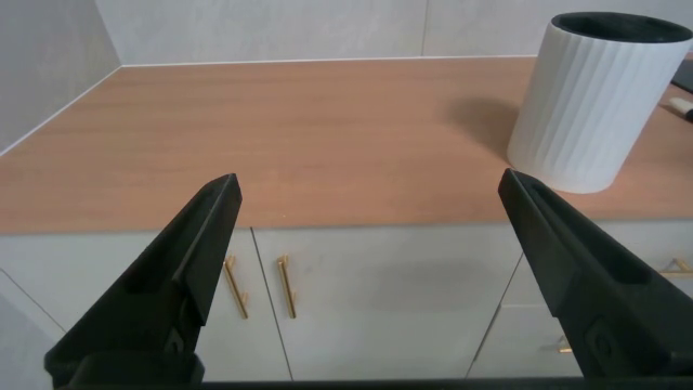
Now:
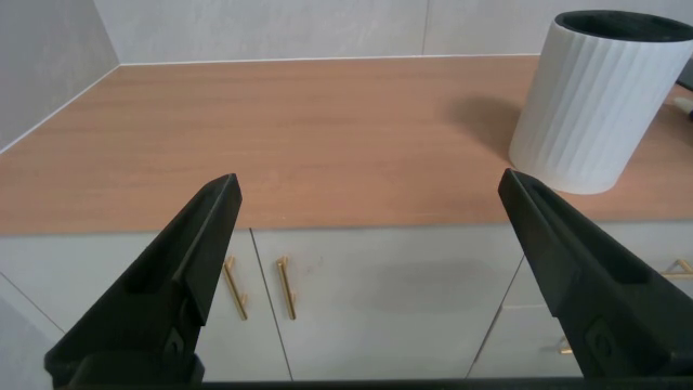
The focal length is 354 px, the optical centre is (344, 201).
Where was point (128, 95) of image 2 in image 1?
[129, 96]
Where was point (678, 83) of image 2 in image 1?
[673, 84]
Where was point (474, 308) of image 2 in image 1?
[473, 307]
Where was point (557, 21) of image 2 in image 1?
[553, 22]
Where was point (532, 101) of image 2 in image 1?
[529, 101]
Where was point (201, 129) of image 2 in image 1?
[202, 129]
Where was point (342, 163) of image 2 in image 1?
[342, 162]
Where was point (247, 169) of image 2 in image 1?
[247, 169]
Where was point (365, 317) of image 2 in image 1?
[365, 317]
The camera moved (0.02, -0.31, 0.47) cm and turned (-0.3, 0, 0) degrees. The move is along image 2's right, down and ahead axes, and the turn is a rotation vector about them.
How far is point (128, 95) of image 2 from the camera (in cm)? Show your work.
In image 1: (129, 96)
Lens distortion: small
With the camera's turn undone = (129, 96) rotated by (0.3, 0, 0) degrees = (129, 94)
Disparity in x = 129 − 128 = 1 px, too small to triangulate
Depth by eye ≈ 72.3 cm
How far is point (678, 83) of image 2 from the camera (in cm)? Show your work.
In image 1: (673, 84)
Lens distortion: small
With the camera's turn undone = (673, 84) rotated by (0.3, 0, 0) degrees = (674, 82)
Disparity in x = 674 − 678 = -4 px, too small to triangulate
Depth by eye ≈ 75.5 cm
